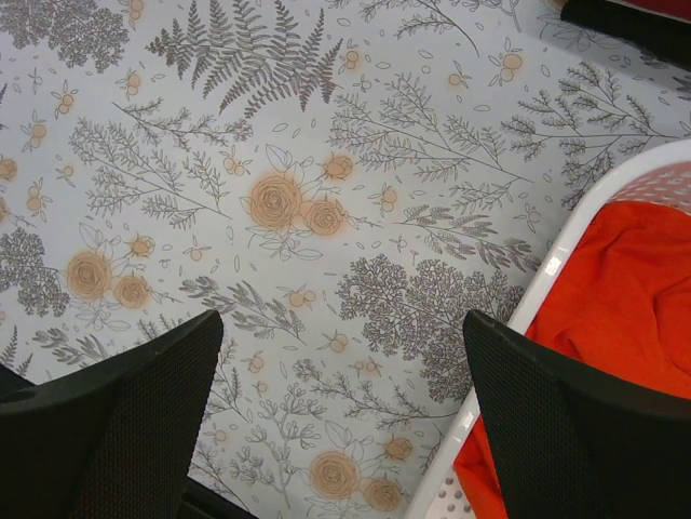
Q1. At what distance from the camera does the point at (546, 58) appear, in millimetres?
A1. Somewhere near 302 millimetres.

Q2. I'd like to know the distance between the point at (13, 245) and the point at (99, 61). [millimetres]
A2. Somewhere around 173 millimetres.

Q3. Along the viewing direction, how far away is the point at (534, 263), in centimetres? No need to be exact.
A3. Maybe 31 centimetres.

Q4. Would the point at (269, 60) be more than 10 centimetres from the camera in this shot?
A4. yep

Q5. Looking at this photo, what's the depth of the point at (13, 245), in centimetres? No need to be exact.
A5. Around 36 centimetres.

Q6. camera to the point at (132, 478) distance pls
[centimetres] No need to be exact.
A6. I'd estimate 9 centimetres.

